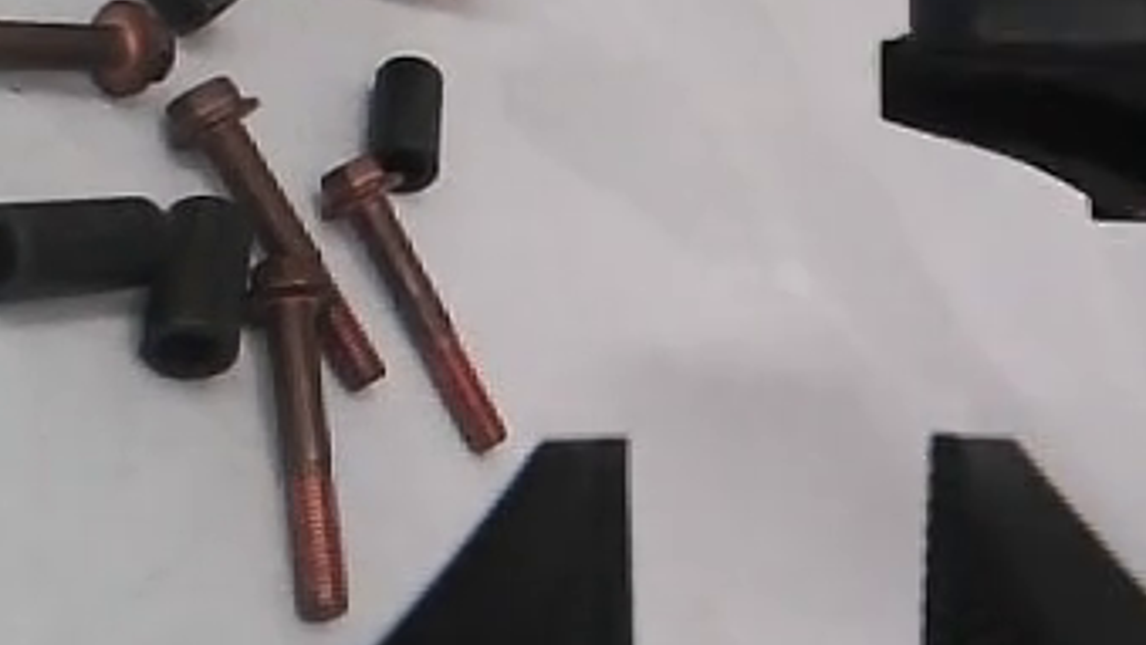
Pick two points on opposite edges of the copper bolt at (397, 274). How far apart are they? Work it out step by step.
Physical size ≈ 7.3 cm
Edge pixels: (343, 166), (485, 450)
Apparent size = sqrt((485 - 343)^2 + (450 - 166)^2) = 318 px
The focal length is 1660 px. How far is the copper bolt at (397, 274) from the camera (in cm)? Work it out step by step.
Distance from the camera = focal length * physical size / apparent size = 1660 * 7.3 / 318 = 38.1 cm
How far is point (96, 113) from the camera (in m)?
0.346
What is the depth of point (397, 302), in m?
0.389
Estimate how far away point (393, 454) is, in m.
0.362
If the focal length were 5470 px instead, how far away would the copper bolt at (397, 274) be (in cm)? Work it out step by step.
Distance from the camera = focal length * physical size / apparent size = 5470 * 7.3 / 318 = 125.6 cm
